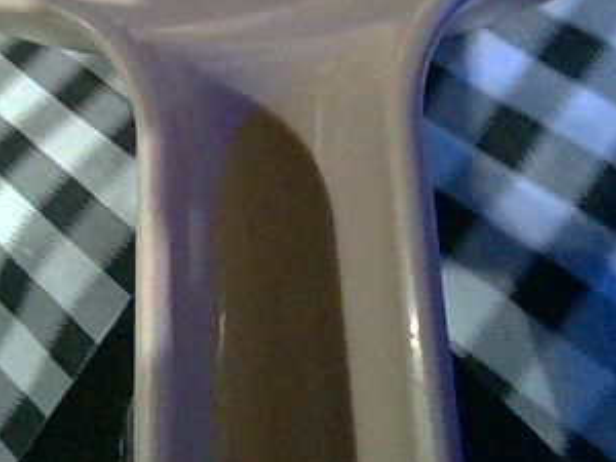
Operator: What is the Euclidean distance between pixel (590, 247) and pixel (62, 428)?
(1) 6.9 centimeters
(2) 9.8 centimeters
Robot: 2
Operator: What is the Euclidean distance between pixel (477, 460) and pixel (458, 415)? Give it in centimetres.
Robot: 0.5 centimeters
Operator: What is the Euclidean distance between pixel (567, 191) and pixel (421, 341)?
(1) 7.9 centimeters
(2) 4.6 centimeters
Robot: 1
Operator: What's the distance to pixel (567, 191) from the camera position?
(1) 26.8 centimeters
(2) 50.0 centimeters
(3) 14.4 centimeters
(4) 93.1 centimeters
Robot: 3
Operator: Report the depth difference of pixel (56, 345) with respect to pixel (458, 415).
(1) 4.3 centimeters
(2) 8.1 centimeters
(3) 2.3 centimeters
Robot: 2
